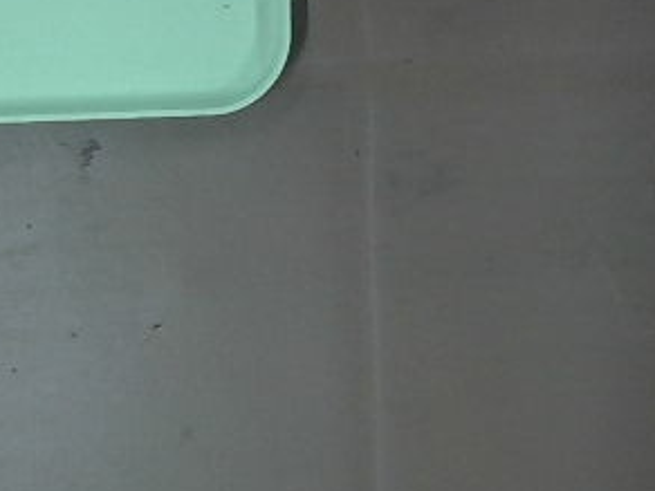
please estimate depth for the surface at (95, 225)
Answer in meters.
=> The depth is 0.459 m.
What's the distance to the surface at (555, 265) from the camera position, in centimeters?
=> Approximately 46.6 cm.
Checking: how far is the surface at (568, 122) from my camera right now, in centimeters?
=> 45.3 cm from the camera.
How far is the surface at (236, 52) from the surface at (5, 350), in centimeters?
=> The distance is about 17.0 cm.
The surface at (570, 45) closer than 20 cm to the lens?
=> no
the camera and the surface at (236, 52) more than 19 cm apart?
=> yes
